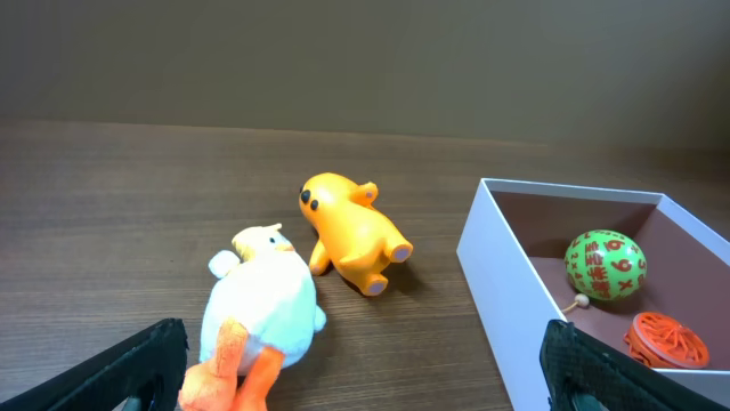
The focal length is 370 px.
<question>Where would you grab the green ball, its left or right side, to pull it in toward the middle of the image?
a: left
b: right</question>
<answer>a</answer>
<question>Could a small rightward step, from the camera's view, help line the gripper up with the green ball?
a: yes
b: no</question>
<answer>a</answer>
